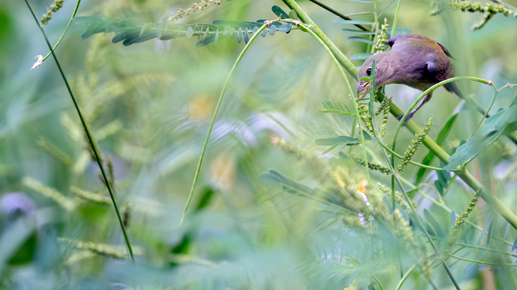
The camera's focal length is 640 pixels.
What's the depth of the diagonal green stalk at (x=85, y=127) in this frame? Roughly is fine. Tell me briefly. 18 inches from the camera.
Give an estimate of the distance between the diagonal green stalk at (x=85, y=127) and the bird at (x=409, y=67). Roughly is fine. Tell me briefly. Straight line: 11 inches.
